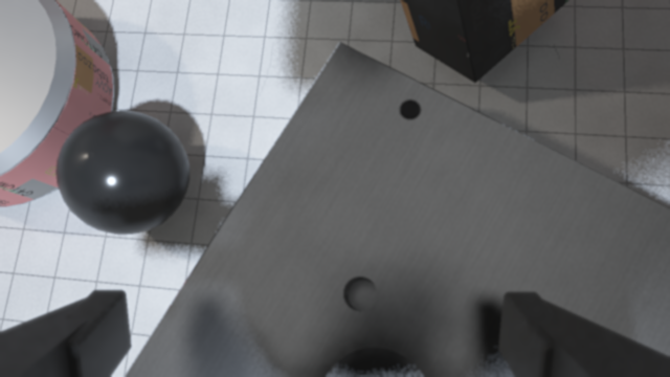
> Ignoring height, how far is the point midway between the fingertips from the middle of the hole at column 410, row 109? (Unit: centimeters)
Approx. 6.5 cm.
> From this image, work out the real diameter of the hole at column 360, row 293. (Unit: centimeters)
Approx. 0.9 cm.
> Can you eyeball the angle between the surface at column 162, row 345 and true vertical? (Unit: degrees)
Approx. 90 deg.
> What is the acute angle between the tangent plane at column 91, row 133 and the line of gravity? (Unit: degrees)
Approx. 68 deg.
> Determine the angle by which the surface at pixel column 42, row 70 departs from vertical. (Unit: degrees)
Approx. 90 deg.
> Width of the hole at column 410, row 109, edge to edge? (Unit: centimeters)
Approx. 0.6 cm.
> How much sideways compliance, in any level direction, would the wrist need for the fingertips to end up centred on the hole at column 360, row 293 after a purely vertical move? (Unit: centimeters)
Approx. 1.1 cm.
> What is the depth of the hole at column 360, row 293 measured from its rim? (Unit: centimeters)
Approx. 1.7 cm.
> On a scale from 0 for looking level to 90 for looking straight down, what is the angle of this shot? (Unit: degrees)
Approx. 75 deg.
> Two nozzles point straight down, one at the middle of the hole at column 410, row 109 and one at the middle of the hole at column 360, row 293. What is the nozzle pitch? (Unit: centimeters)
Approx. 5.5 cm.
